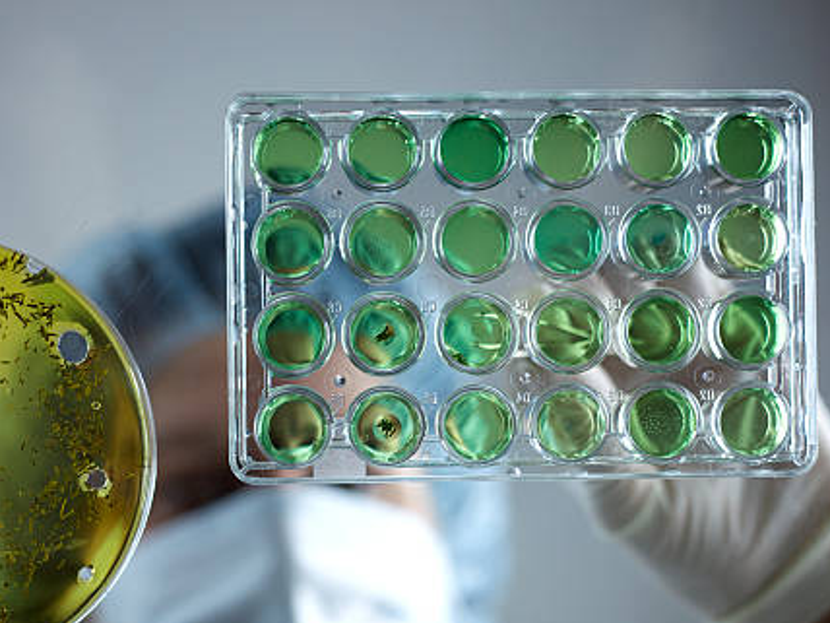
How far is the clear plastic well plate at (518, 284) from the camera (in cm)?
42.0
